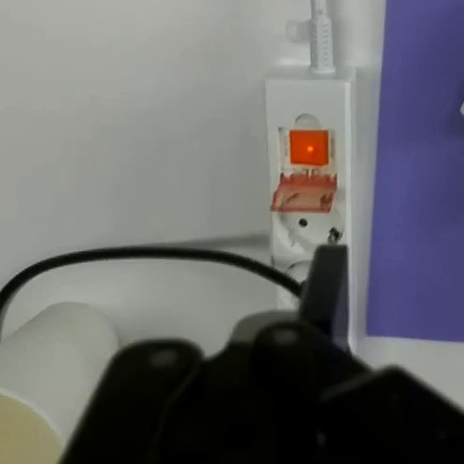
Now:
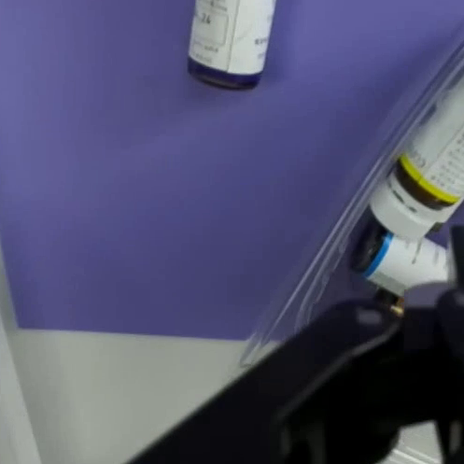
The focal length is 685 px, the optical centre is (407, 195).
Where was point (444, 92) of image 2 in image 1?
out of view
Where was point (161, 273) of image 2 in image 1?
[460, 300]
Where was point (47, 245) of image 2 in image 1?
[396, 283]
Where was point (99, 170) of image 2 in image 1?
[437, 240]
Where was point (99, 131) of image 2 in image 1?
[442, 218]
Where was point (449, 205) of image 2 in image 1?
out of view
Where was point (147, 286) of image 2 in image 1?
[450, 308]
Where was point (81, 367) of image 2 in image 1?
[398, 359]
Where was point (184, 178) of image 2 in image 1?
out of view
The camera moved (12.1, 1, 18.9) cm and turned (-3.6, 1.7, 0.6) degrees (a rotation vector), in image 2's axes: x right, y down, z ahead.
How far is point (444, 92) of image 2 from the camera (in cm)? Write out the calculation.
Match in image 1: out of view, so can't triangulate
Estimated depth ≈ 20.7 cm
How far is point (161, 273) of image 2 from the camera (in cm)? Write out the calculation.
Match in image 1: (460, 300)
Lens distortion: small
With the camera's turn undone = (460, 300) rotated by (3.6, -1.7, -0.6) degrees = (440, 256)
Parallax in x = 440 - 161 = 279 px
Pixels from centre = 440 - 407 = 33 px
Depth = (focal length * move right - pixels from centre * move ahead) / parallax = (685 * 12.1 - 33 * 18.9) / 279 = (8288.5 - 623.7) / 279 = 7664.8 / 279 = 27.5 cm
